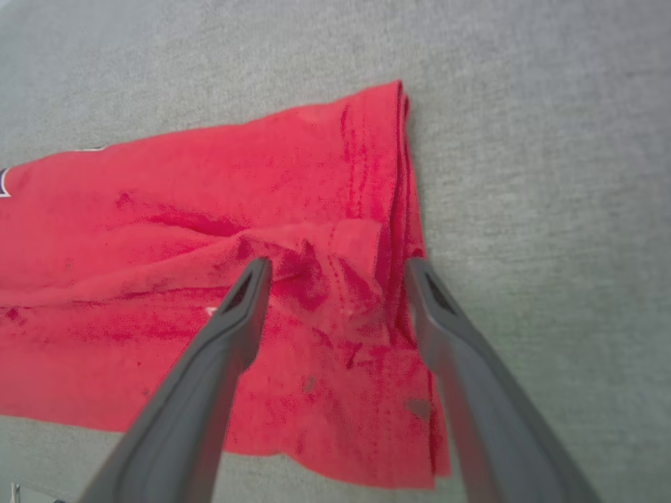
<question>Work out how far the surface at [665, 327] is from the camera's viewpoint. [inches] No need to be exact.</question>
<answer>About 4 in</answer>
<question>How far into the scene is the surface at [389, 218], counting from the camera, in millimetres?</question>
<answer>About 115 mm</answer>
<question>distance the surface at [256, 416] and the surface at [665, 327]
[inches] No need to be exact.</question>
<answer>About 5 in</answer>
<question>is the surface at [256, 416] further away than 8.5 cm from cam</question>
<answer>Yes</answer>
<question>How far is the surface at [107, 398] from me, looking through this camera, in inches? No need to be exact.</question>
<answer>About 6 in</answer>
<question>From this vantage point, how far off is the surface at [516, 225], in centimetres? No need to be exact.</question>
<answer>About 11 cm</answer>
